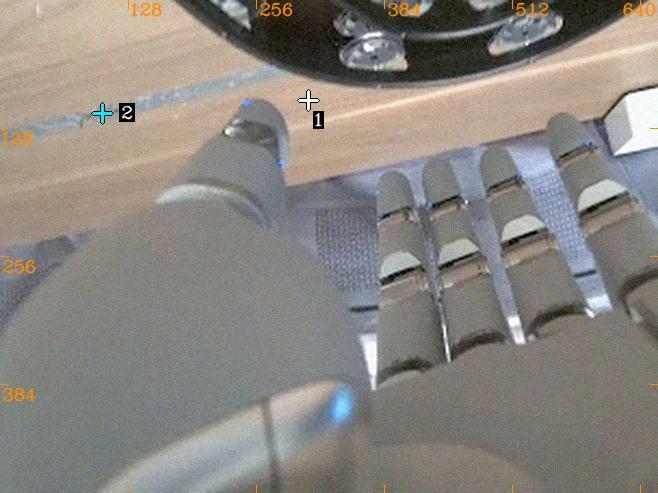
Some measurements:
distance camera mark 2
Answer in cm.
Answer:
36.8
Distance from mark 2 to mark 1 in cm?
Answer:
14.1
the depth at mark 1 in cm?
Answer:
38.7
